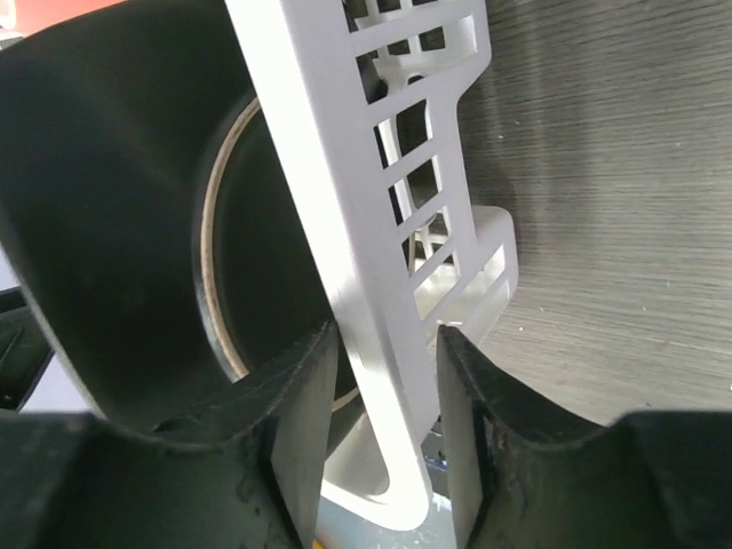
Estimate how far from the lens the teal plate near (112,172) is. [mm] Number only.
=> 125
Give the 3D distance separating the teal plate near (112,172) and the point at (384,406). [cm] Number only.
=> 9.8
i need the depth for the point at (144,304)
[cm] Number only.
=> 13.4
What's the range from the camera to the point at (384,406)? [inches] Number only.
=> 5.9
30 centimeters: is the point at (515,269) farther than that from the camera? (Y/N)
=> N
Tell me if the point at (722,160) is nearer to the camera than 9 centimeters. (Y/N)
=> N
